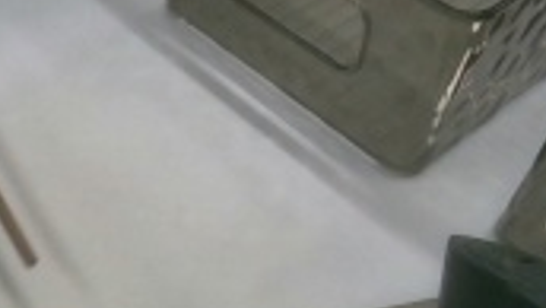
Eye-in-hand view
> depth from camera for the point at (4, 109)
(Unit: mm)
286
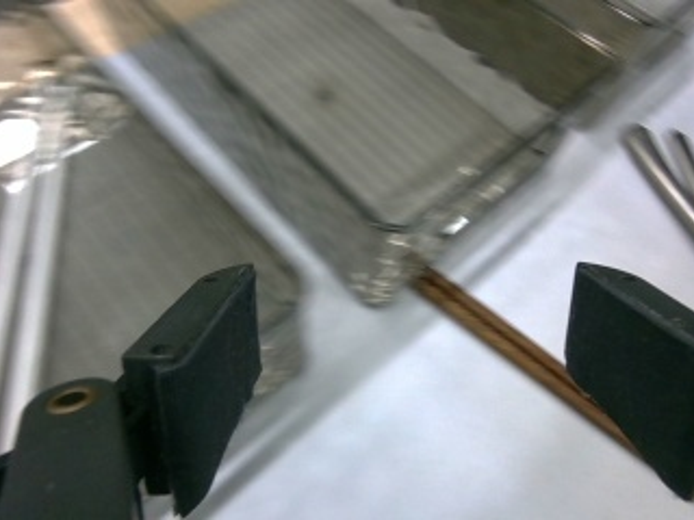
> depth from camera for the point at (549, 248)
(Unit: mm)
253
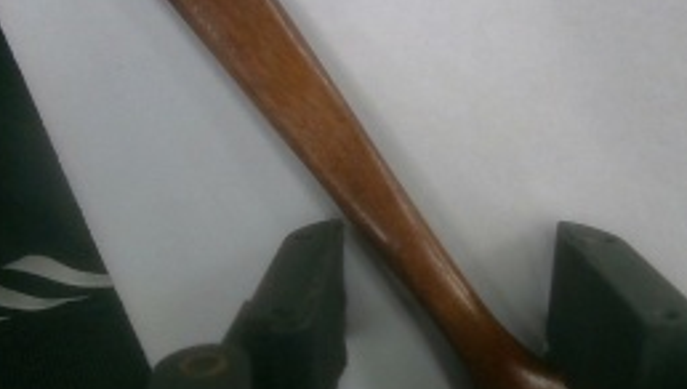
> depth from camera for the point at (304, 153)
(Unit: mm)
104
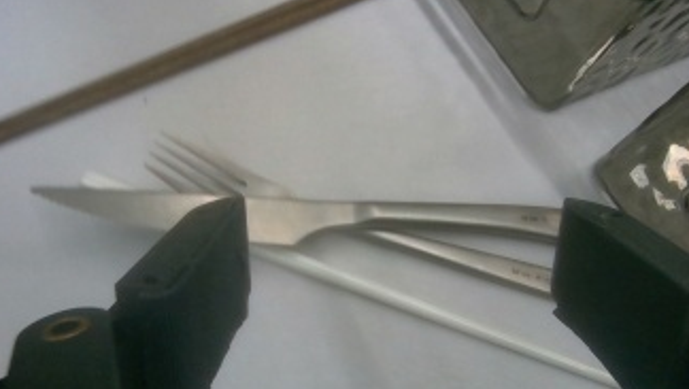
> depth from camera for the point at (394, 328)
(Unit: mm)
185
